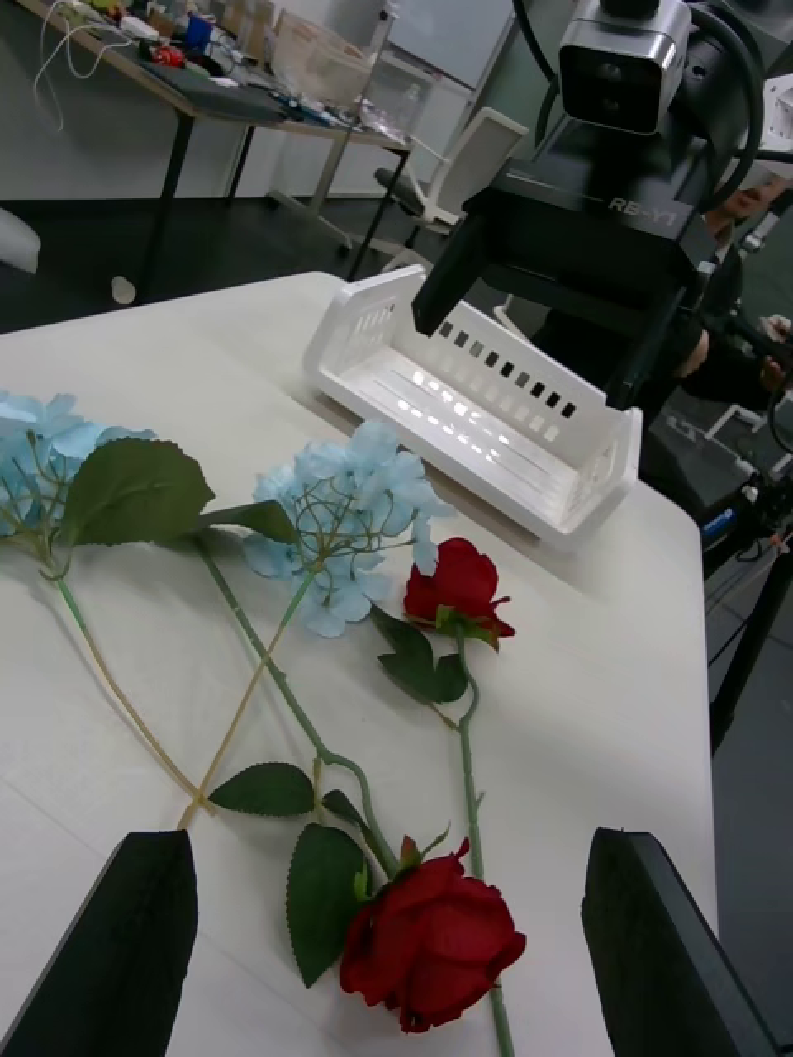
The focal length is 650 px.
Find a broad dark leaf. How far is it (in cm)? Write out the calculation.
Location: (281, 790)
Edges: (215, 790), (313, 790)
Size in pixels = 313 - 215 = 98 px
Real size ≈ 5.3 cm
Depth = focal length * real size / size in pixels = 650 * 5.3 / 98 = 35.2 cm
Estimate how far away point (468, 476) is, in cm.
69.6
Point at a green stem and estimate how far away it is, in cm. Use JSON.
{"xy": [380, 846], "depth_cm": 36.3}
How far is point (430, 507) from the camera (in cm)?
46.3
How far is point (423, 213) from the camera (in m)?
3.436
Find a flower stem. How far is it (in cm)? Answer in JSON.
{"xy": [471, 801], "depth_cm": 42.3}
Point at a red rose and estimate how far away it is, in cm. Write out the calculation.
Location: (430, 945)
Edges: (360, 991), (502, 900)
Size in pixels = sqrt((502 - 360)^2 + (991 - 900)^2) = 169 px
Real size ≈ 7.6 cm
Depth = focal length * real size / size in pixels = 650 * 7.6 / 169 = 29.2 cm
